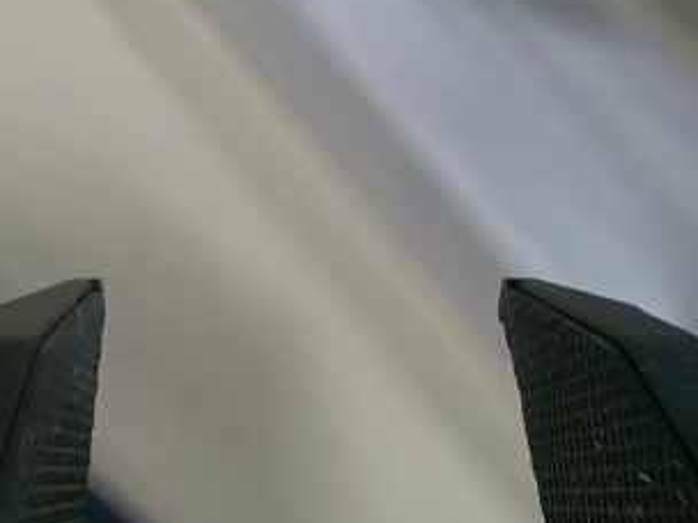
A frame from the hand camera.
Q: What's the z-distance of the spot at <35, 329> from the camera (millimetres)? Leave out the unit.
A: 78
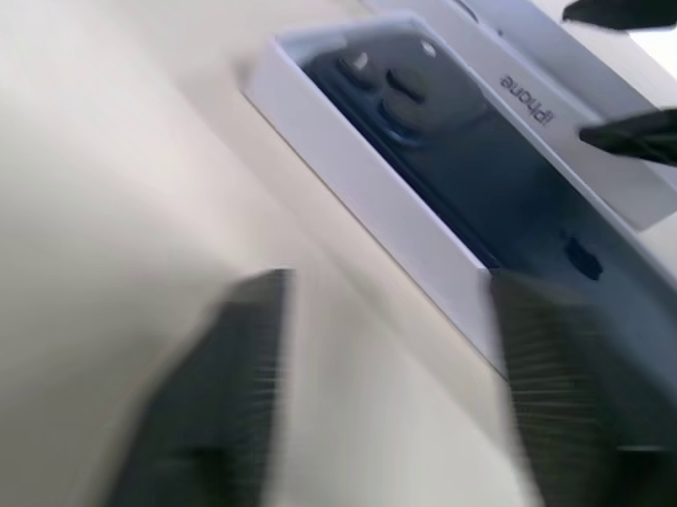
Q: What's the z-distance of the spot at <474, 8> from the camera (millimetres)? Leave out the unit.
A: 288
